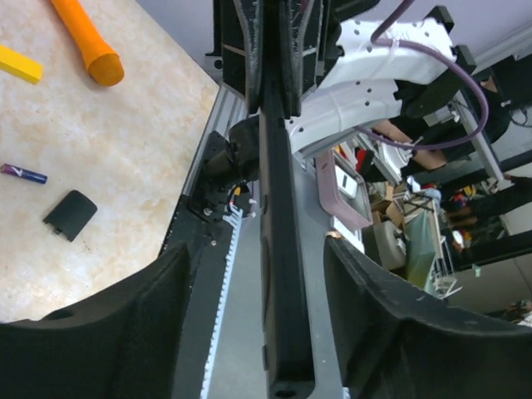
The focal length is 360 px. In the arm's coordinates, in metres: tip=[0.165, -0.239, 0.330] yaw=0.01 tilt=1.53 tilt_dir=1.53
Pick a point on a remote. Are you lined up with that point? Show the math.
Remote: pixel (282, 249)
Spot straight below the gripper: (13, 363)
Gap right in the picture ≈ -0.022 m, ignoring height (the point only appears right of the landing spot because of the viewpoint)
Gap up in the picture ≈ -0.022 m, ignoring height (the point only appears above the landing spot because of the viewpoint)
Picture right, in the arm's axes = (cos(yaw), sin(yaw)) = (cos(0.01), sin(0.01)) = (1.000, 0.010)
Picture up, in the arm's axes = (-sin(yaw), cos(yaw)) = (-0.010, 1.000)
Move = gap right * picture right + gap up * picture up = -0.022 * (1.000, 0.010) + (-0.022) * (-0.010, 1.000) = (-0.022, -0.022) m
New position = tip + move = (0.165, -0.239) + (-0.022, -0.022) = (0.143, -0.261) m
Distance to move = sqrt((-0.022)^2 + (-0.022)^2) = 0.031 m
Lined up (within 0.02 m)? 0.031 >= 0.02, so no
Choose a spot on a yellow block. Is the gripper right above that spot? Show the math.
Yellow block: pixel (17, 64)
Spot straight below the gripper: (13, 363)
Gap right in the picture ≈ -0.123 m
Gap up in the picture ≈ 0.313 m
Picture right, in the arm's axes = (cos(yaw), sin(yaw)) = (cos(0.01), sin(0.01)) = (1.000, 0.010)
Picture up, in the arm's axes = (-sin(yaw), cos(yaw)) = (-0.010, 1.000)
Move = gap right * picture right + gap up * picture up = -0.123 * (1.000, 0.010) + 0.313 * (-0.010, 1.000) = (-0.126, 0.312) m
New position = tip + move = (0.165, -0.239) + (-0.126, 0.312) = (0.039, 0.073) m
Distance to move = sqrt((-0.126)^2 + 0.312^2) = 0.336 m
Lined up (within 0.02 m)? 0.336 >= 0.02, so no
